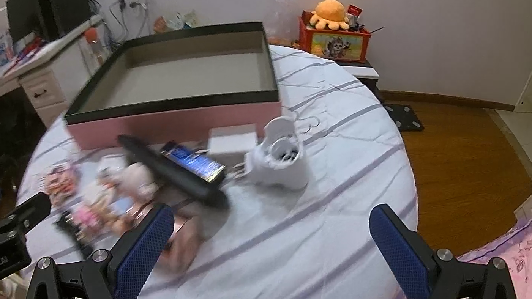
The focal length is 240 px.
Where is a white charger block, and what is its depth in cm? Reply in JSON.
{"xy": [229, 144], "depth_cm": 23.2}
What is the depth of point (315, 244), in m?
0.17
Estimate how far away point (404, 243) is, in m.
0.07
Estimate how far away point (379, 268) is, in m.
0.16
